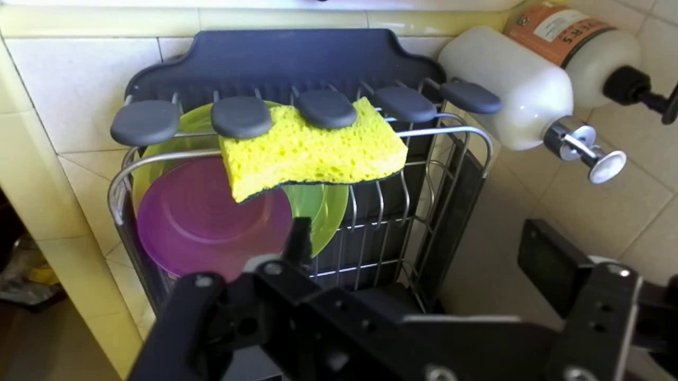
Question: Find the distance between the drying rack seen at (x=297, y=58) and the camera. (in cm)
Answer: 34.6 cm

Question: Need to know how much deeper the point at (x=116, y=278) is than the white soap bottle seen at (x=508, y=84). (in cm)
Answer: 17.4 cm

Question: What's the range from the camera to the yellow sponge seen at (x=314, y=150) (cm)?
Answer: 24.9 cm

Question: Quick one: the purple dish seen at (x=211, y=222) nearer the lens than the point at (x=433, y=295)?
Answer: Yes

Question: Which is nearest the camera out of the point at (x=399, y=206) and the point at (x=366, y=44)?
Answer: The point at (x=366, y=44)

Question: how far away is the point at (x=86, y=39) from the camera in this shot
(in cm)
Answer: 31.2 cm

